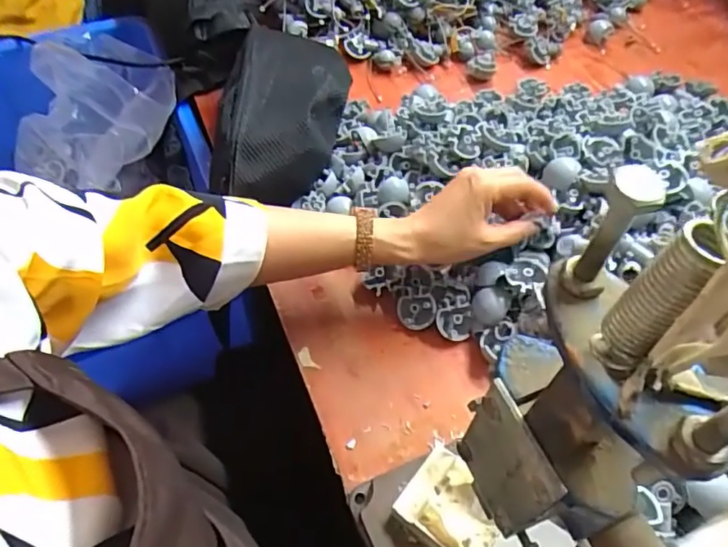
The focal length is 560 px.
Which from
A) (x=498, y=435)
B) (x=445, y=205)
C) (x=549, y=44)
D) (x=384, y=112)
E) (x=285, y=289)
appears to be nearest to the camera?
(x=498, y=435)

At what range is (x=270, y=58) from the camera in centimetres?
63.8

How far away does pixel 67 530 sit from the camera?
0.885 feet

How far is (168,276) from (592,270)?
1.152 ft

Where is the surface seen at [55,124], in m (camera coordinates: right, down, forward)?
(-0.478, -0.230, 0.867)

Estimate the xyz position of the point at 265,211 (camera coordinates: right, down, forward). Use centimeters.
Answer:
(-8.2, -5.1, 46.8)

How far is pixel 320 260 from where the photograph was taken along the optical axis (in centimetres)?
48.0

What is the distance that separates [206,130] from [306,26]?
0.226 m

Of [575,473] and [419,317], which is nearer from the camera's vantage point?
[575,473]

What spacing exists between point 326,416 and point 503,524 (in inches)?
8.81

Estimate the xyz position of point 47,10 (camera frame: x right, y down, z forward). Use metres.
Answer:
(-0.640, -0.531, 1.129)

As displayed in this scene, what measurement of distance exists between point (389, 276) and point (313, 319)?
0.085 m

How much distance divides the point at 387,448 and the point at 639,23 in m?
0.778

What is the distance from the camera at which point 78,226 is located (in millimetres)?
374

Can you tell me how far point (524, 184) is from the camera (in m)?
0.462

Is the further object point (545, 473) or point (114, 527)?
point (114, 527)

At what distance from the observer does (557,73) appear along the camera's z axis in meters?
0.816

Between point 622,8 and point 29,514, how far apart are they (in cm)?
96.8

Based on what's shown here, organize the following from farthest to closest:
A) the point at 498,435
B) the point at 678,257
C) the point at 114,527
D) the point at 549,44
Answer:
the point at 549,44, the point at 114,527, the point at 498,435, the point at 678,257

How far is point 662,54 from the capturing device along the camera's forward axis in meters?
0.841

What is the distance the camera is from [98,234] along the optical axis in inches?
15.09

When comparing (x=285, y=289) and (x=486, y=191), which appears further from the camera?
(x=285, y=289)

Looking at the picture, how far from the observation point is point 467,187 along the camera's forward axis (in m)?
0.469
